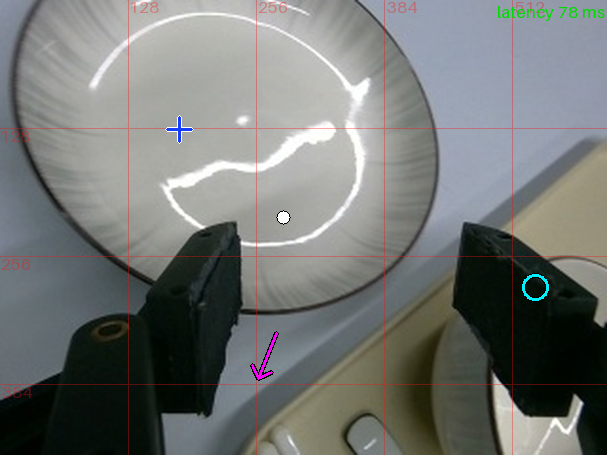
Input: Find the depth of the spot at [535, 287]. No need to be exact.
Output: around 3 in
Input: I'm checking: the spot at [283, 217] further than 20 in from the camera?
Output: no
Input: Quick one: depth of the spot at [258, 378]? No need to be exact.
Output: around 7 in
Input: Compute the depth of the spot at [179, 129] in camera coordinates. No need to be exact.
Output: around 7 in
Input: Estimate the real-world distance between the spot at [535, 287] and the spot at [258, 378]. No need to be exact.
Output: around 5 in
